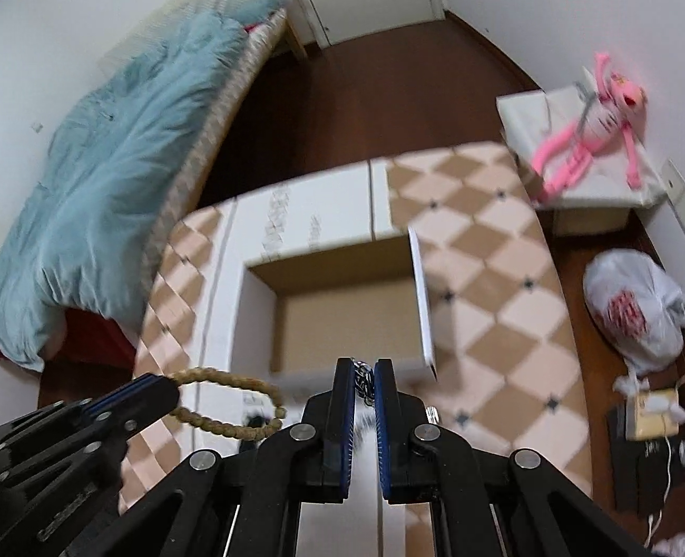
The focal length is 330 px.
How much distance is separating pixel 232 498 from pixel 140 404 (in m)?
0.090

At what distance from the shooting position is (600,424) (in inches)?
19.26

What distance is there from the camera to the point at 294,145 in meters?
1.334

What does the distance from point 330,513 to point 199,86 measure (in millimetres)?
987

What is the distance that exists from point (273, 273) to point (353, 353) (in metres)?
0.118

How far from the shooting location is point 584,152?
1.933 feet

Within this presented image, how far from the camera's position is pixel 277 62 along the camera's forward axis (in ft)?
6.483

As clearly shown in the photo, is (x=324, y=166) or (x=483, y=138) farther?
(x=324, y=166)

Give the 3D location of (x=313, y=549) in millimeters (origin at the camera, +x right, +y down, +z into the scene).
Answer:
(-33, 257, 229)

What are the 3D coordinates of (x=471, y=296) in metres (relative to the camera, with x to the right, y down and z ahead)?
(0.127, 0.017, 0.303)

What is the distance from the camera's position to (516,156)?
0.415 meters

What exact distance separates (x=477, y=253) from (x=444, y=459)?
29.0 cm

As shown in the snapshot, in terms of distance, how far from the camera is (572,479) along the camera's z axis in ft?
0.606

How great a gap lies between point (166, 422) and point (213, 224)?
316 millimetres

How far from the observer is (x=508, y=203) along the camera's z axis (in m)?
0.336

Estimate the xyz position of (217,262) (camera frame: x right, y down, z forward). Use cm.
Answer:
(-18.5, -2.4, 45.5)

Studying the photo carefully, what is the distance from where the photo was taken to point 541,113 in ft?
2.285

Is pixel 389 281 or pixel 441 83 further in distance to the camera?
pixel 441 83

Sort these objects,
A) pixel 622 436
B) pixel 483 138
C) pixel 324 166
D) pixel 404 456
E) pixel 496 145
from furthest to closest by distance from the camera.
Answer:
1. pixel 324 166
2. pixel 483 138
3. pixel 622 436
4. pixel 496 145
5. pixel 404 456

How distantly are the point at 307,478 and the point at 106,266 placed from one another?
54.9 cm

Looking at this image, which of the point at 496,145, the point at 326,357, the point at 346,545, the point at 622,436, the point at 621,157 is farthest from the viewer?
the point at 621,157

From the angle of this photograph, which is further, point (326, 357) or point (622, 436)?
point (622, 436)

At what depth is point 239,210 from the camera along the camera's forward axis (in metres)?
0.495
